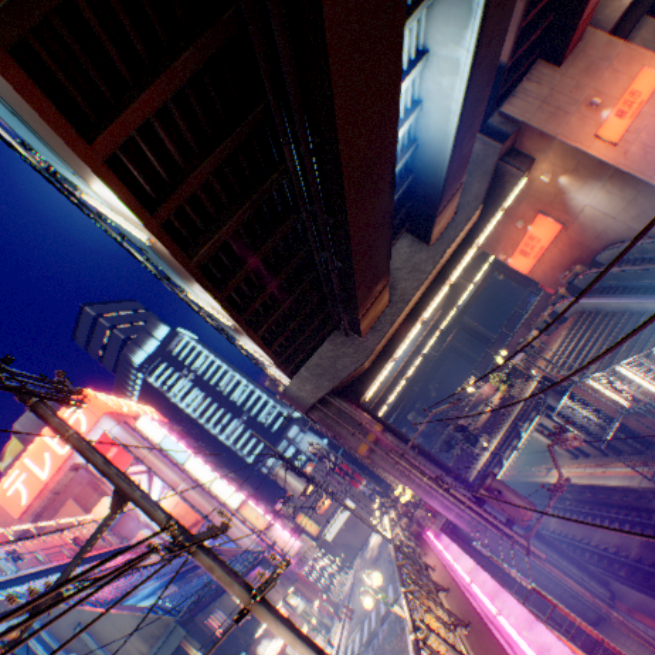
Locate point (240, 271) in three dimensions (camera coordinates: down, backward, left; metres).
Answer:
(-1.37, -11.47, 2.19)

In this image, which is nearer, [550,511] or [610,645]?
[610,645]

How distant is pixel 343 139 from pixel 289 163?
147 cm

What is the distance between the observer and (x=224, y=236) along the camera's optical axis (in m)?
9.86

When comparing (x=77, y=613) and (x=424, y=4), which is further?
(x=77, y=613)

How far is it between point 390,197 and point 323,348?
358 inches

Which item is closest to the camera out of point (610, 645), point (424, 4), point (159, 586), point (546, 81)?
point (610, 645)

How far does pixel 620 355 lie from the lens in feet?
66.7

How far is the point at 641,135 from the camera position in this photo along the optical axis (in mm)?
21780

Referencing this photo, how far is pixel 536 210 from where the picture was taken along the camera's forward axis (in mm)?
26915

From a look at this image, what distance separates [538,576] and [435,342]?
4200 centimetres

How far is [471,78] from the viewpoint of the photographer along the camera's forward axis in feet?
42.8

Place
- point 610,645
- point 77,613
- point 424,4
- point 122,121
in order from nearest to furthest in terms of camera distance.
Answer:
point 122,121
point 610,645
point 424,4
point 77,613

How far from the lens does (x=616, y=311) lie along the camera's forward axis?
876 inches

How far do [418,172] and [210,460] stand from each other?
47064mm

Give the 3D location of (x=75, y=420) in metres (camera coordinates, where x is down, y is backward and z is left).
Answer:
(9.41, -44.67, 25.23)

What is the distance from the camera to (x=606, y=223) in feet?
80.0

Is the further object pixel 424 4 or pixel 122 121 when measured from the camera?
pixel 424 4

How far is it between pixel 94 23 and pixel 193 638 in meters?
21.9

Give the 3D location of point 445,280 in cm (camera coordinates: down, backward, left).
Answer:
(-225, -2251, -579)

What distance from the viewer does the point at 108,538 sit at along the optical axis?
112 feet

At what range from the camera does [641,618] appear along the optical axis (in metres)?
14.8

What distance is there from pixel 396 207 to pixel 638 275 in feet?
42.1
